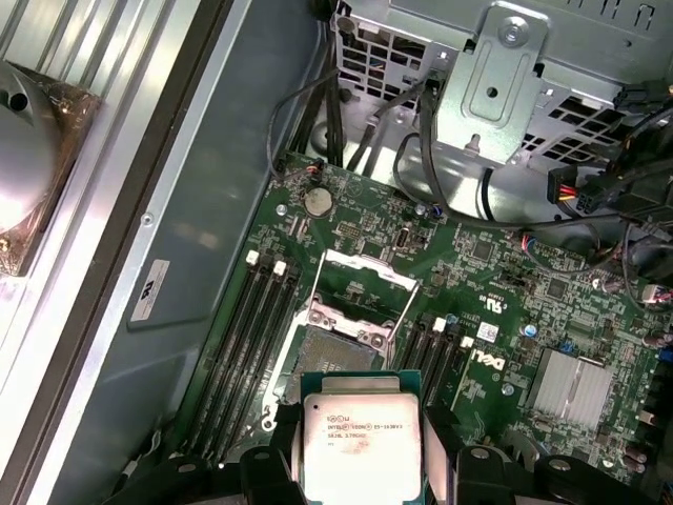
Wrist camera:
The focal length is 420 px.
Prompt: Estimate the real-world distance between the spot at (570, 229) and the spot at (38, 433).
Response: about 33.7 cm

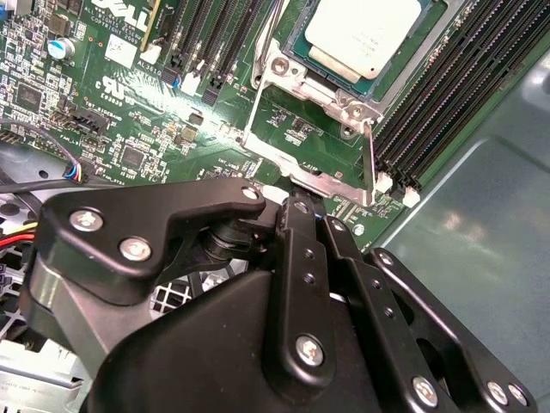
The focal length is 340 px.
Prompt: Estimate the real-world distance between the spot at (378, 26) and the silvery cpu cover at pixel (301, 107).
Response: about 5.3 cm

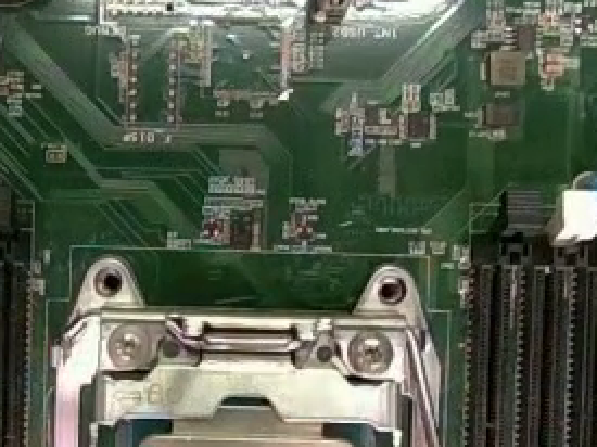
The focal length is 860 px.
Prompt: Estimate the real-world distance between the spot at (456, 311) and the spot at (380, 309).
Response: about 1.5 cm

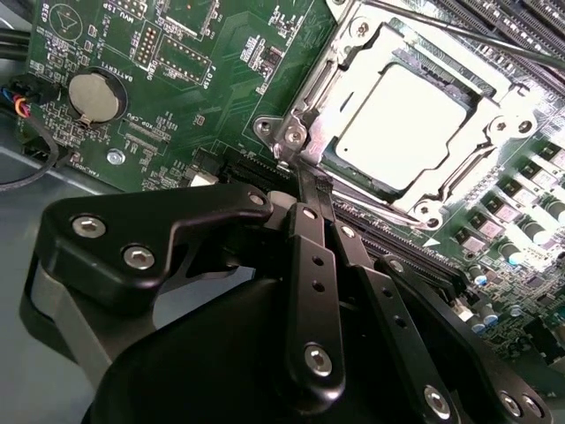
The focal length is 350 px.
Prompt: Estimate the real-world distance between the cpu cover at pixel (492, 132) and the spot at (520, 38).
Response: about 3.5 cm

